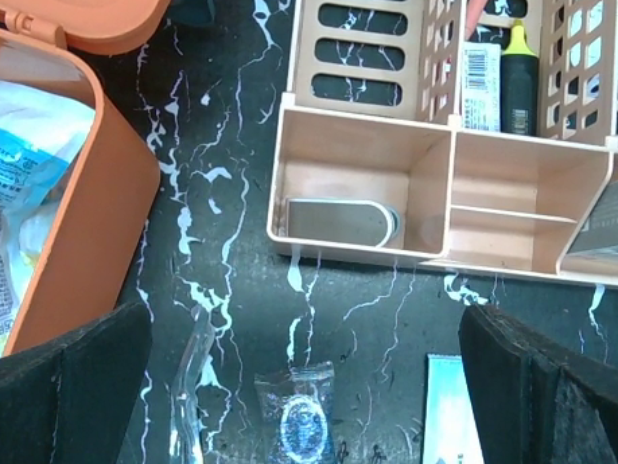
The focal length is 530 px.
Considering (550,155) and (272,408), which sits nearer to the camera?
(550,155)

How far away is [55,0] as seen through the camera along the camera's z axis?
0.734ft

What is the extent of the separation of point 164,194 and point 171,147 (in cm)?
3.0

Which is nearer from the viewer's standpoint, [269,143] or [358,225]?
[358,225]

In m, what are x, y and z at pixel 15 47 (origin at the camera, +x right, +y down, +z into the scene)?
(-0.117, -0.074, 0.219)

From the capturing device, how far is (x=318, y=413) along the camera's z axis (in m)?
0.305

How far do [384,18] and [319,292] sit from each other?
0.604 ft

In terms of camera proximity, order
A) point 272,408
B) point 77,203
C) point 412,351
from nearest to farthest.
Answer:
1. point 77,203
2. point 272,408
3. point 412,351

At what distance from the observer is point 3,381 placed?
0.287 ft

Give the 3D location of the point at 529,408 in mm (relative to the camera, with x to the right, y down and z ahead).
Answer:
(42, 34, 98)

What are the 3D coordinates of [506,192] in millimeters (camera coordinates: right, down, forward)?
(125, -24, 328)

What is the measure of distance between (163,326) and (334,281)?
0.107 meters

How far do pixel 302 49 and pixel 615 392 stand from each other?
0.301m

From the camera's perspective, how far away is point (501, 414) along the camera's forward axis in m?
0.113

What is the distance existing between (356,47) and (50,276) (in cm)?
23.5

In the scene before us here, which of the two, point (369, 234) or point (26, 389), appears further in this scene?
point (369, 234)

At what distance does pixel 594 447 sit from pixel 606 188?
219mm

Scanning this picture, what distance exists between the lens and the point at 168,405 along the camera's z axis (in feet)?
1.039

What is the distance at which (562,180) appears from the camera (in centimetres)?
29.5

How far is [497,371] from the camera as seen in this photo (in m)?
0.116

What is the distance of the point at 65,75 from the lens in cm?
23.4

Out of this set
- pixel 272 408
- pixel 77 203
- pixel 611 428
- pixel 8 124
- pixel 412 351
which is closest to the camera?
pixel 611 428

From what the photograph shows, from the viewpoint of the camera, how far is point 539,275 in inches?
11.51
